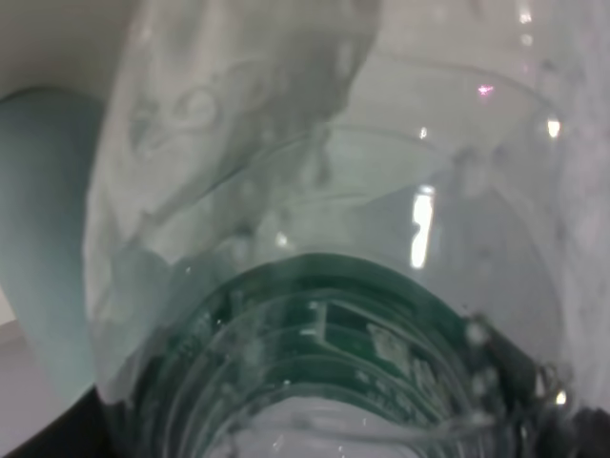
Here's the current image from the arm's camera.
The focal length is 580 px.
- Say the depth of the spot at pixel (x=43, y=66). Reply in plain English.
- I'd estimate 8.6 inches.
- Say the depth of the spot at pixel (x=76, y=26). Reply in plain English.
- I'd estimate 8.4 inches.
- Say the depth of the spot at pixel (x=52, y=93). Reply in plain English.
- I'd estimate 8.8 inches.
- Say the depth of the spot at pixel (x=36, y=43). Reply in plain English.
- I'd estimate 8.3 inches.
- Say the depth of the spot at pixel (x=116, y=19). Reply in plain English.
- I'd estimate 8.7 inches.
